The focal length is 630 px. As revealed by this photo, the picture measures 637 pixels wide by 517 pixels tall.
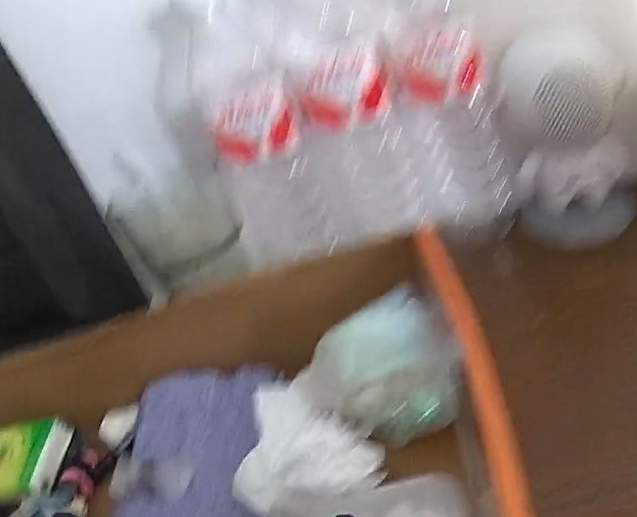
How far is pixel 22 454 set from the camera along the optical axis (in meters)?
0.31

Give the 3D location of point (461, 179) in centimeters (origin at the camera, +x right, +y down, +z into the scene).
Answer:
(9.7, -5.5, 41.4)

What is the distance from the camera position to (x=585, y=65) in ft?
1.16

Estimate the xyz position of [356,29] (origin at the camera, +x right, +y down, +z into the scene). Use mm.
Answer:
(28, -145, 378)

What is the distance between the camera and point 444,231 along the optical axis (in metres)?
0.44

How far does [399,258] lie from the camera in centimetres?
32.8

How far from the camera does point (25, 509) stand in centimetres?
28.1

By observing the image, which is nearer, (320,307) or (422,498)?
(422,498)

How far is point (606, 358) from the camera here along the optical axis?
298 mm

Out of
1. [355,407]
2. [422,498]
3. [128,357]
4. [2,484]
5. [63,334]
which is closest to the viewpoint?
[422,498]

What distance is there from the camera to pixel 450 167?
0.41 m

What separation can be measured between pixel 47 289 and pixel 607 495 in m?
0.34

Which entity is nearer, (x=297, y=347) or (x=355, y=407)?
(x=355, y=407)

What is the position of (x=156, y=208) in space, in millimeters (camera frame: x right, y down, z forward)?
(-114, -38, 438)

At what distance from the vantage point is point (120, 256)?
0.48 metres

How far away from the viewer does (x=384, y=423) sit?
256 millimetres

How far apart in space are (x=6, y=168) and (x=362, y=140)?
8.90 inches

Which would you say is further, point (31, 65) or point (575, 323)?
point (31, 65)

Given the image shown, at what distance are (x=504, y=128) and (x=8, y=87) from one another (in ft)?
1.10

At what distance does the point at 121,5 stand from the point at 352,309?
26.3 centimetres

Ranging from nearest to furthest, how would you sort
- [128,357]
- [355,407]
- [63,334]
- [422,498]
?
[422,498], [355,407], [128,357], [63,334]

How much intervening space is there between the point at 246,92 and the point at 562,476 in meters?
0.28

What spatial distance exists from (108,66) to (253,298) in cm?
21.6
